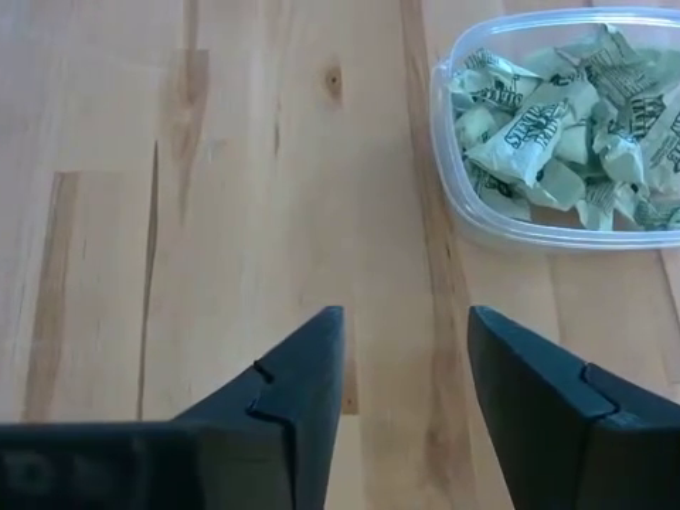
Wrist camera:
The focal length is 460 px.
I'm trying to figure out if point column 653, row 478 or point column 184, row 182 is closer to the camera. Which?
point column 653, row 478
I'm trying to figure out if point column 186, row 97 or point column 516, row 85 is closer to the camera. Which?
point column 516, row 85
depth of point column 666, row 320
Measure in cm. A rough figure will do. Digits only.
19
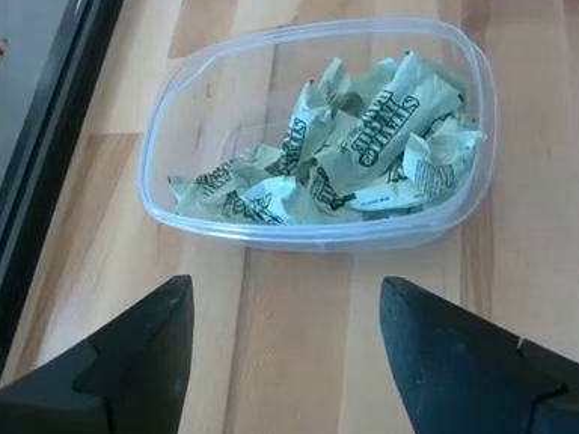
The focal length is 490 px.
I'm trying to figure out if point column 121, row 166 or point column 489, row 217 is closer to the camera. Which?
point column 489, row 217
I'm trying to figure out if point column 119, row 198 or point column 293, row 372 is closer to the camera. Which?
point column 293, row 372
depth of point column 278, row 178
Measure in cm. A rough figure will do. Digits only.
20
